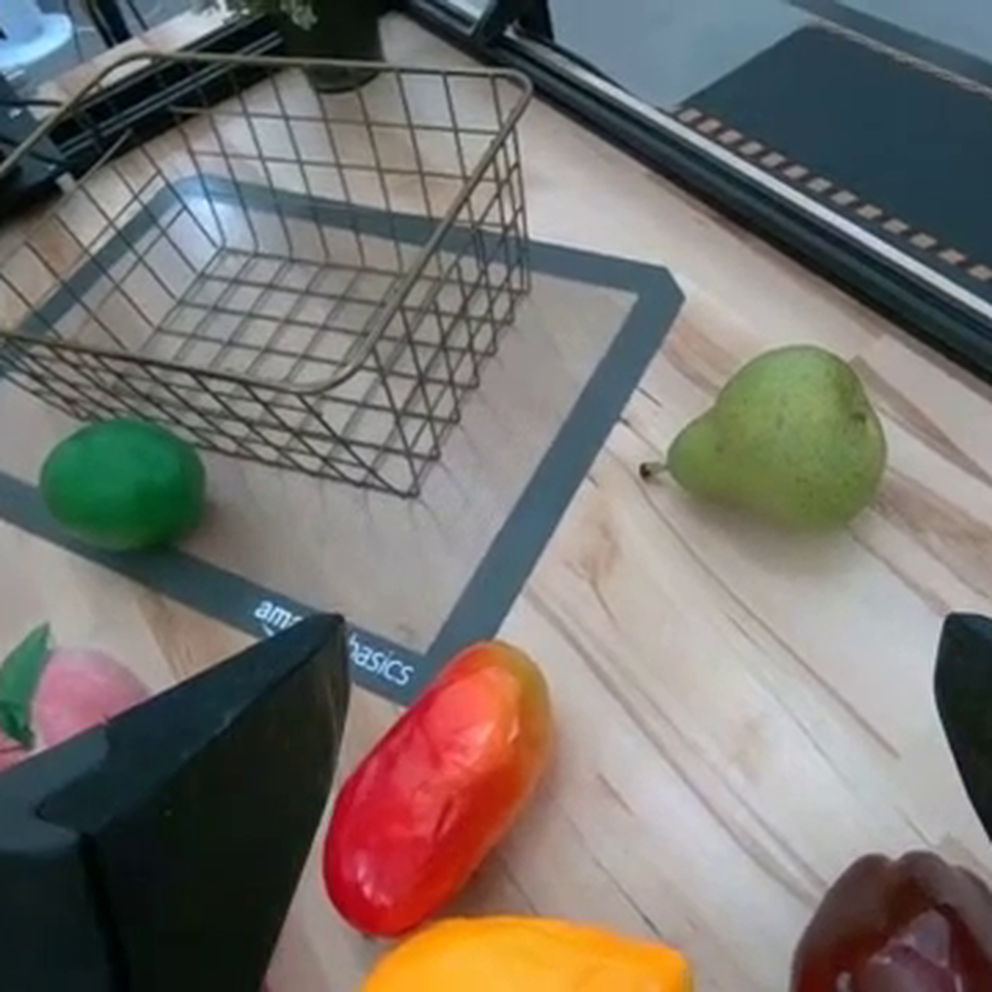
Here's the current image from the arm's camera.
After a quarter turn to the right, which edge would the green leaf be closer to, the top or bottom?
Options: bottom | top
top
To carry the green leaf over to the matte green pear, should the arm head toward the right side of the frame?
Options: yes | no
yes
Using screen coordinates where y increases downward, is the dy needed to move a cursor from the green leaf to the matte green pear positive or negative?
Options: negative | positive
negative
